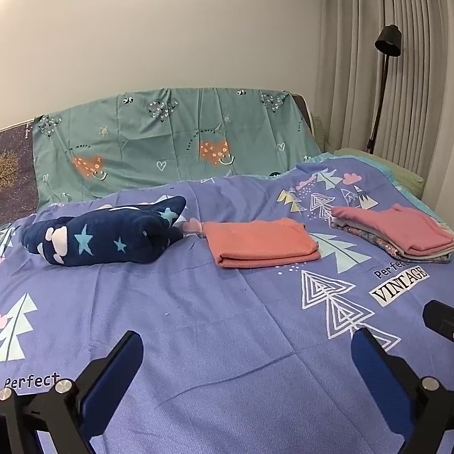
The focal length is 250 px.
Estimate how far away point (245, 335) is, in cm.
30.7
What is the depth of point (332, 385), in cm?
25.4
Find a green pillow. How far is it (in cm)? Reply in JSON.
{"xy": [409, 179], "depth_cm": 86.0}
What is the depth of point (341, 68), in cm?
114.1
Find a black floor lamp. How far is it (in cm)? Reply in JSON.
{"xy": [385, 76], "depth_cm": 91.3}
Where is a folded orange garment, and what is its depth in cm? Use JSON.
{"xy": [262, 241], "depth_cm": 45.8}
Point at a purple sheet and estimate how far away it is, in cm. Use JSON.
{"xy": [211, 321], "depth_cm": 32.3}
